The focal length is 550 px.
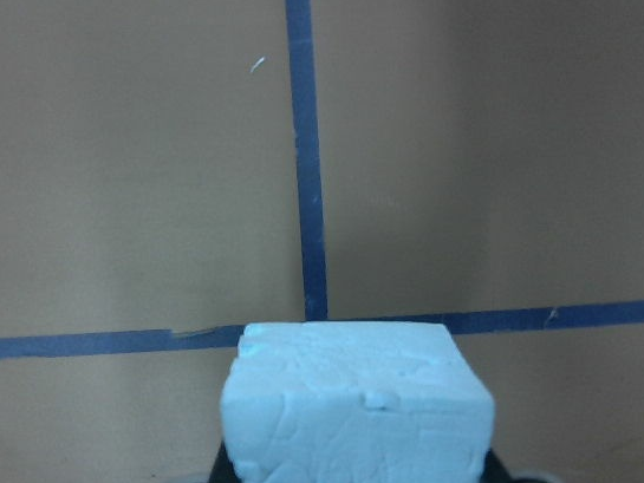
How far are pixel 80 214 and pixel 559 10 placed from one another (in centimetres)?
21.3

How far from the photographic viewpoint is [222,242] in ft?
0.765

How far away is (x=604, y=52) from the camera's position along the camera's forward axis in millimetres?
224

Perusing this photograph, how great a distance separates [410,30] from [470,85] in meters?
0.033

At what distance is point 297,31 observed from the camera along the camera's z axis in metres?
0.221

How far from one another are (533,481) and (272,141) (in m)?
0.160

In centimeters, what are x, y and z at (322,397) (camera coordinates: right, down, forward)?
(0.0, 3.5, 12.3)

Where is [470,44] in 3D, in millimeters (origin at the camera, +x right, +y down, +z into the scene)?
(60, -79, 223)

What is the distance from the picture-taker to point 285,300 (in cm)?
23.7

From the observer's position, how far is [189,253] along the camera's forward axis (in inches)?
9.20

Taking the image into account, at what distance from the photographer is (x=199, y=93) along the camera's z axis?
0.737 ft

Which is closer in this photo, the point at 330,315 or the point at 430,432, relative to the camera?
the point at 430,432

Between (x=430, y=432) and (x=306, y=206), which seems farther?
(x=306, y=206)

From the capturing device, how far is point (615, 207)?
0.232m

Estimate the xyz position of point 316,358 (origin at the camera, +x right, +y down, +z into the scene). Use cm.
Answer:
(-0.2, 3.0, 14.1)

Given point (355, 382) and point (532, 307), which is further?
point (532, 307)

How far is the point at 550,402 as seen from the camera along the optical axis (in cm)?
24.4

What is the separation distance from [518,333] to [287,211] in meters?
0.112

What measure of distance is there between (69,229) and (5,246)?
2.9 centimetres

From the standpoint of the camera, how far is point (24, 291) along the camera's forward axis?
23.5 centimetres

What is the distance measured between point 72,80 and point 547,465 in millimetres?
265
